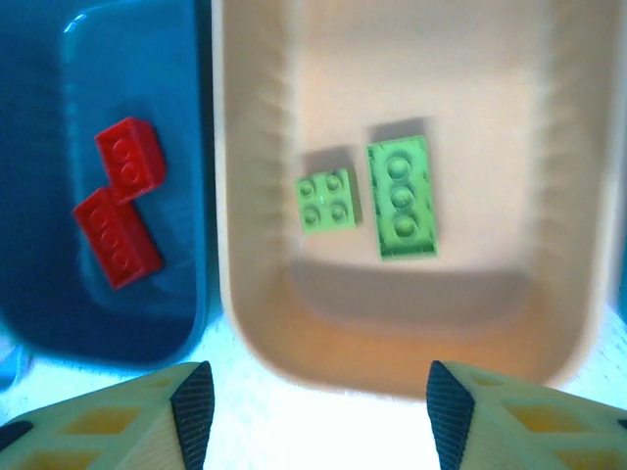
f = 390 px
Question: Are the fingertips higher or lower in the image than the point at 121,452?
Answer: In the image, the fingertips appear higher than the point at 121,452.

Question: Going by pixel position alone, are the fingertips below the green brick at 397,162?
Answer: Yes.

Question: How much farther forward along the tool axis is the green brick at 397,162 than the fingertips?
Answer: About 5.4 in along the axis.

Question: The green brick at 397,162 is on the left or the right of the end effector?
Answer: The answer is right.

